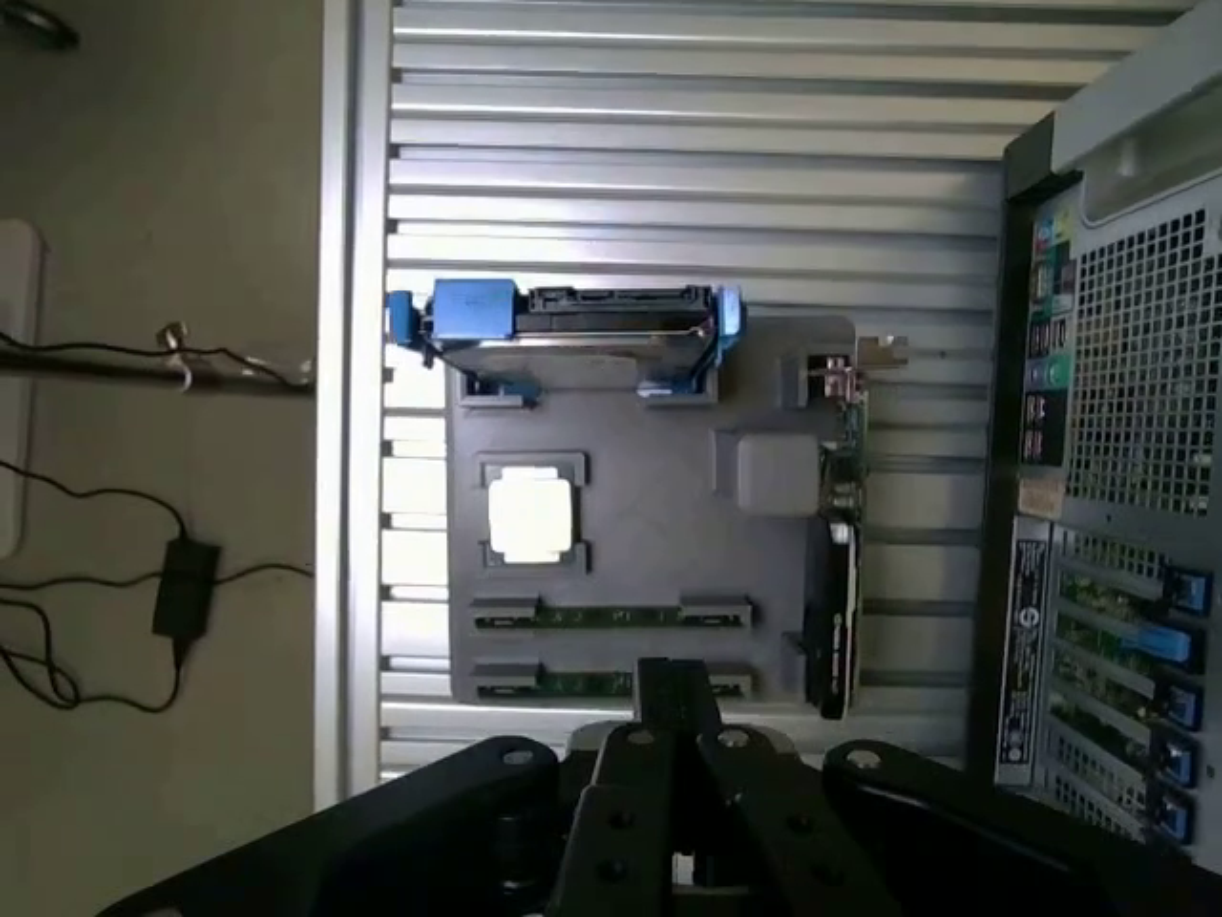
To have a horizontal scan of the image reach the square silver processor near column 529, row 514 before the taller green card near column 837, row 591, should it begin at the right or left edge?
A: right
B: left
B
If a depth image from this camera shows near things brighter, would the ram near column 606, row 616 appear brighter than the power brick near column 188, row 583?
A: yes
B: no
A
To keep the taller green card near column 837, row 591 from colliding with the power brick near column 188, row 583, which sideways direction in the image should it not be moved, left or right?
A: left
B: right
A
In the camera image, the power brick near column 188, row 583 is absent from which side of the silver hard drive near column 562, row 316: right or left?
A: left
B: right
B
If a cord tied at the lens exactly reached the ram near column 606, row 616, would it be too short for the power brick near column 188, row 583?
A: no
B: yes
B
